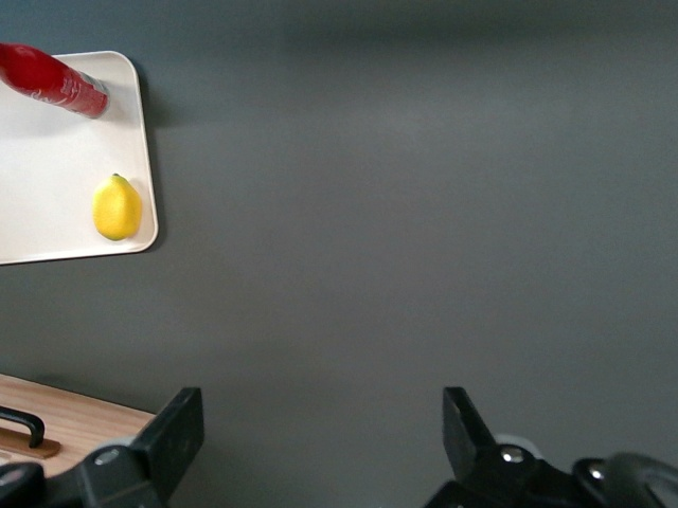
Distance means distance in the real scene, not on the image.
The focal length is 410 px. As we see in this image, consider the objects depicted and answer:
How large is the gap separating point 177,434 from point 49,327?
582 mm

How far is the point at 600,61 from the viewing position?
0.546m

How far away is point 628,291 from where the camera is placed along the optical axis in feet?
1.909

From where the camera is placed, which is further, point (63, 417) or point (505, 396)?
point (505, 396)

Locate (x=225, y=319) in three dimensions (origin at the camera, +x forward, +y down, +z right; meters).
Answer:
(0.574, 0.091, -0.167)

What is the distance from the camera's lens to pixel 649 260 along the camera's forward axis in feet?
1.895

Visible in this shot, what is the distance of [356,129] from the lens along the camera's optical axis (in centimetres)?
54.9

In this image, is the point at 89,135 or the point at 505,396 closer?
the point at 89,135

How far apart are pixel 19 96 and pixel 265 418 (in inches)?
21.66

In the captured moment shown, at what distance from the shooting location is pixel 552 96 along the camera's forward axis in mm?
550

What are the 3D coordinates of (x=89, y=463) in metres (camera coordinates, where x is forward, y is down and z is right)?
(0.095, 0.049, -0.060)

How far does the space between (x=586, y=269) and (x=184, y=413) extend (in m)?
0.600

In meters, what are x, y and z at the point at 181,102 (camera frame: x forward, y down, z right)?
(0.540, -0.204, -0.216)

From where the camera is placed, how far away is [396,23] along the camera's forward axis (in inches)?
21.07

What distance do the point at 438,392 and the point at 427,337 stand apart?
8.5 cm

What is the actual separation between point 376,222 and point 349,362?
8.00 inches

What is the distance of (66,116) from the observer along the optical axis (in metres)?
0.539

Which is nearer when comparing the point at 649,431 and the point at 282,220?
the point at 282,220

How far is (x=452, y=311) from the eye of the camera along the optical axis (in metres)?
0.580

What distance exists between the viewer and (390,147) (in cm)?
55.3

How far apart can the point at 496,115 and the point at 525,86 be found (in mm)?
56
